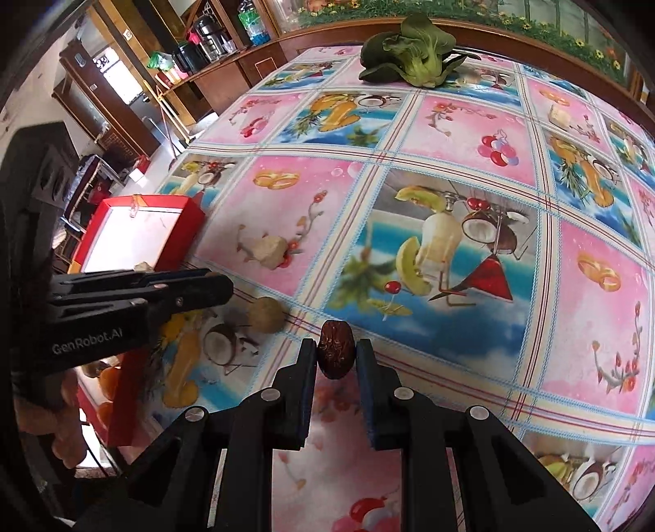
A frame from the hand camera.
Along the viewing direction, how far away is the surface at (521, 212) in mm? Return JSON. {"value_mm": 142}
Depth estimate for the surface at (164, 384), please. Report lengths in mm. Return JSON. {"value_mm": 161}
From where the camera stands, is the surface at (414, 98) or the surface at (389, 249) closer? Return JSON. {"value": "surface at (389, 249)"}
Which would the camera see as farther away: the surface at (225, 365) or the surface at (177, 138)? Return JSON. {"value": "surface at (177, 138)"}
